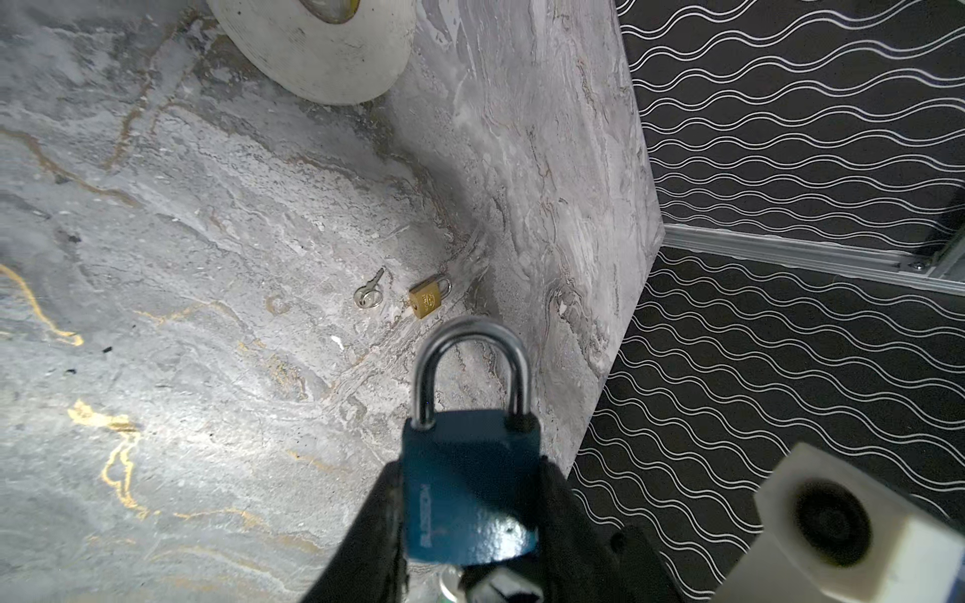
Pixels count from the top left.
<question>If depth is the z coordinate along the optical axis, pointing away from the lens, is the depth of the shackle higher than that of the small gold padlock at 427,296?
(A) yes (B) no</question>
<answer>(B) no</answer>
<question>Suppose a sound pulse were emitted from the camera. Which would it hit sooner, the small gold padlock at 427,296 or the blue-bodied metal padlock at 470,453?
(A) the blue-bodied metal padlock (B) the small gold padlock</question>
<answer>(A) the blue-bodied metal padlock</answer>
